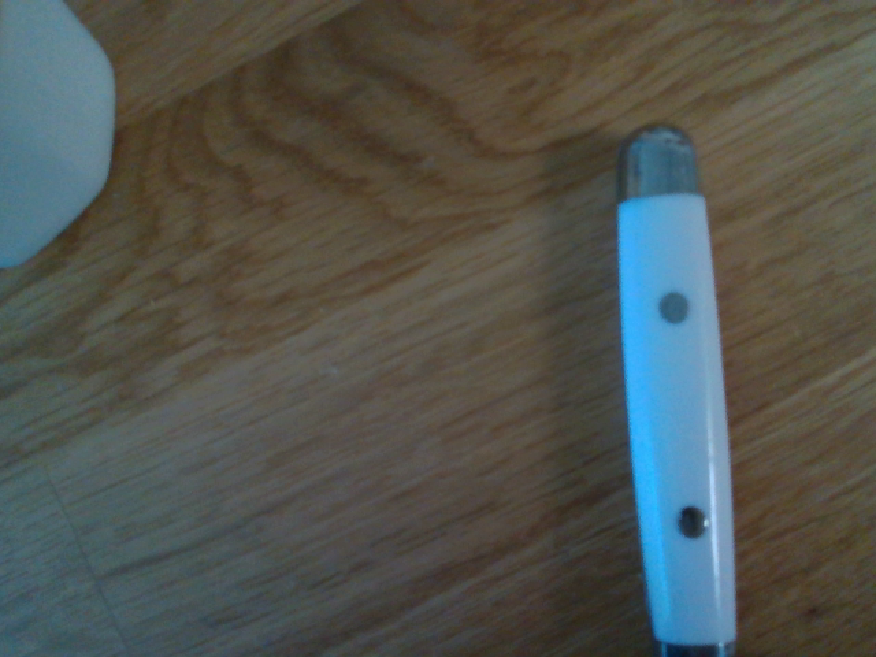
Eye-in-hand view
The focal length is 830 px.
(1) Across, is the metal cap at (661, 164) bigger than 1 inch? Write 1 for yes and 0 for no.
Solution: 0
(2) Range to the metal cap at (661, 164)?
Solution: Somewhere near 14.3 centimetres.
